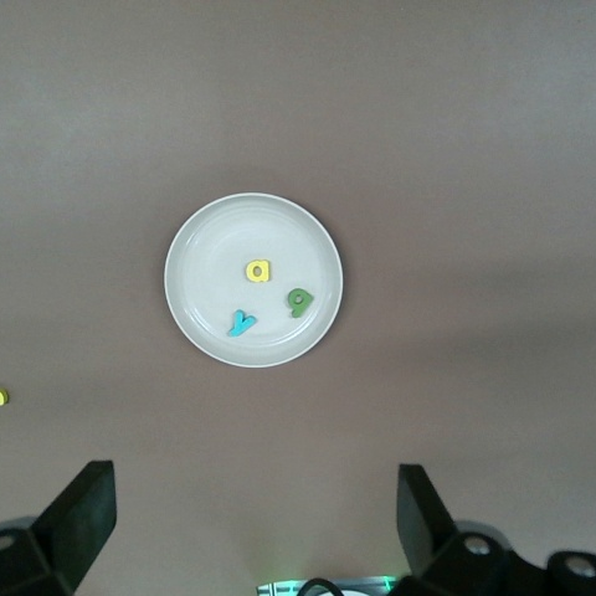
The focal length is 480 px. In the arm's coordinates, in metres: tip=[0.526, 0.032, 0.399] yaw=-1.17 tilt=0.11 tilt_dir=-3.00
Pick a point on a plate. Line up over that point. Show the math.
Plate: at (255, 282)
Going straight down, the gripper lands at: (289, 275)
Offset right in the picture ≈ -0.039 m
Offset up in the picture ≈ -0.008 m
Picture right, in the arm's axes = (cos(yaw), sin(yaw)) = (cos(-1.17), sin(-1.17)) = (0.390, -0.921)
Picture up, in the arm's axes = (-sin(yaw), cos(yaw)) = (0.921, 0.390)
Move = offset right × picture right + offset up × picture up = -0.039 × (0.390, -0.921) + (-0.008) × (0.921, 0.390) = (-0.023, 0.033) m
New position = tip + move = (0.526, 0.032) + (-0.023, 0.033) = (0.503, 0.065) m
Distance to move = √((-0.023)² + 0.033²) = 0.040 m
Lined up before moving (within 0.02 m)? 0.040 ≥ 0.02, so no
